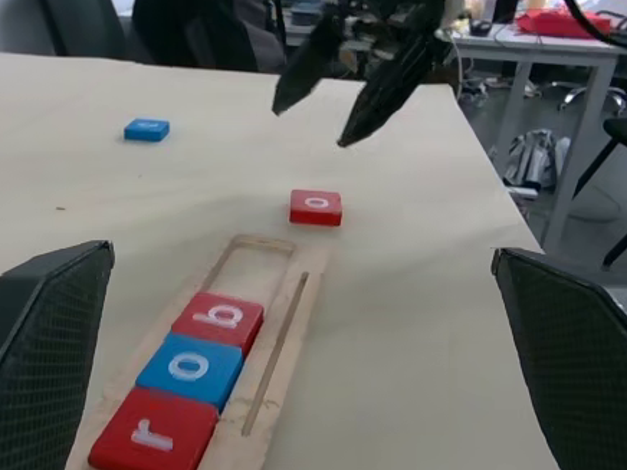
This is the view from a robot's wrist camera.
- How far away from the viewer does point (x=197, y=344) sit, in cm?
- About 24.1 cm.
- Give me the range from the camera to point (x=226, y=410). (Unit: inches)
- About 8.6 in.
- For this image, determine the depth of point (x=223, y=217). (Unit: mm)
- About 385 mm.
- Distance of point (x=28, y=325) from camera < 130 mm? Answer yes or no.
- Yes.
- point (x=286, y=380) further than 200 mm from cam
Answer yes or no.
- Yes.
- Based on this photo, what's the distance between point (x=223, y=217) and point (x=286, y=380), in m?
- About 0.167 m.
